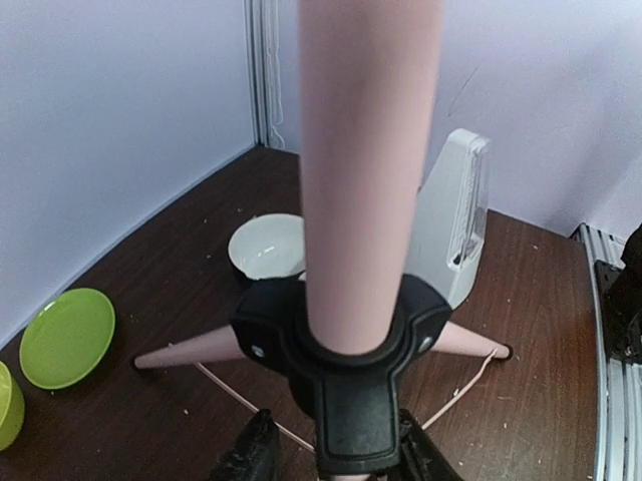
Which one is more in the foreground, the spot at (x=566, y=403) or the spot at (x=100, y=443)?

the spot at (x=100, y=443)

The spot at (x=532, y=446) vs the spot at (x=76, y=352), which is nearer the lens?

the spot at (x=532, y=446)

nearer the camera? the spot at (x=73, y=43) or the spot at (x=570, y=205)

the spot at (x=73, y=43)

